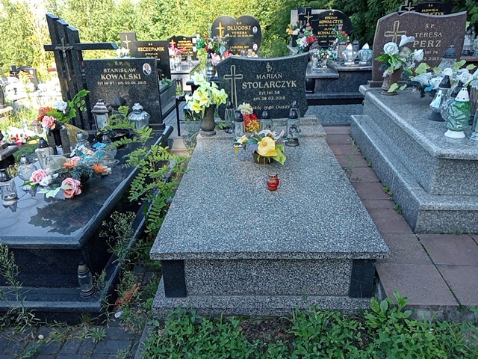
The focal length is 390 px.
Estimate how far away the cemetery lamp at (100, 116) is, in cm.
355.0
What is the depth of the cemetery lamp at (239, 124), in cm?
352.0
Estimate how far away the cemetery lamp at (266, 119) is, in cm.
358.2
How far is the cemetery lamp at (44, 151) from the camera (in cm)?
280.0
